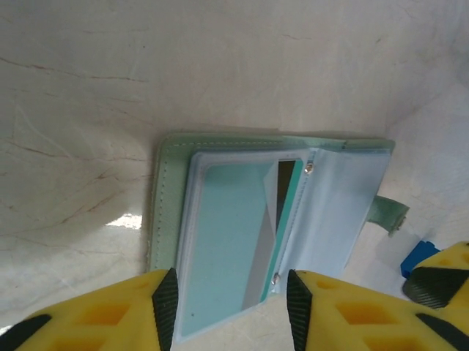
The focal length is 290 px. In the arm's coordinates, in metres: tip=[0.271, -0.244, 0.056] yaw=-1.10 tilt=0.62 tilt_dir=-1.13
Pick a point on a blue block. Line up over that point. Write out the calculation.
Blue block: at (426, 248)
Going straight down, the gripper lands at: (189, 238)
Gap right in the image ≈ 0.273 m
Gap up in the image ≈ -0.140 m
Image right, in the arm's axes = (cos(yaw), sin(yaw)) = (cos(-1.10), sin(-1.10)) = (0.454, -0.891)
Image up, in the arm's axes = (-sin(yaw), cos(yaw)) = (0.891, 0.454)
Move = gap right * image right + gap up * image up = 0.273 * (0.454, -0.891) + (-0.140) * (0.891, 0.454) = (-0.001, -0.307) m
Goal = tip + move = (0.271, -0.244) + (-0.001, -0.307) = (0.270, -0.551) m
Length of the move = sqrt((-0.001)^2 + (-0.307)^2) = 0.307 m
Already lined up (within 0.02 m)? 0.307 >= 0.02, so no
